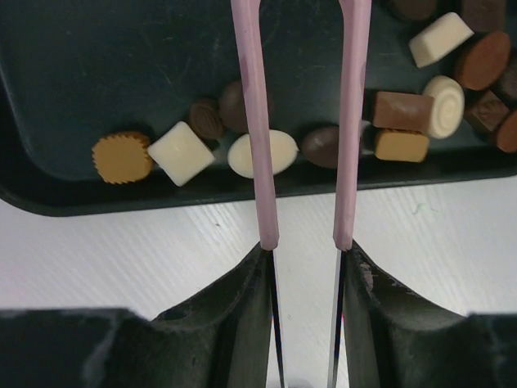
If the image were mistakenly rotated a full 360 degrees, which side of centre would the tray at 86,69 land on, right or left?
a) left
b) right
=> a
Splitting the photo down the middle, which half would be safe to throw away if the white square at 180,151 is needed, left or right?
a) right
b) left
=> a
